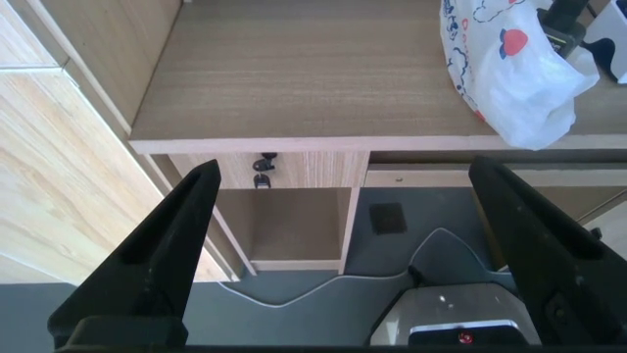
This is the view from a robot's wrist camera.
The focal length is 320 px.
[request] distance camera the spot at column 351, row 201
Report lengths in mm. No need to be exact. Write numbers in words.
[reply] Six hundred fifteen millimetres.
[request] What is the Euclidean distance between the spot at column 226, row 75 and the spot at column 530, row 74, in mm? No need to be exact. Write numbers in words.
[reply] Three hundred seventy-nine millimetres.
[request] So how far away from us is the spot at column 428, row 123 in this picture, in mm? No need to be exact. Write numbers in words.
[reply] Four hundred eighteen millimetres.
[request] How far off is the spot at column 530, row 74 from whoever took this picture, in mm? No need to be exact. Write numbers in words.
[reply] Three hundred twenty-four millimetres.
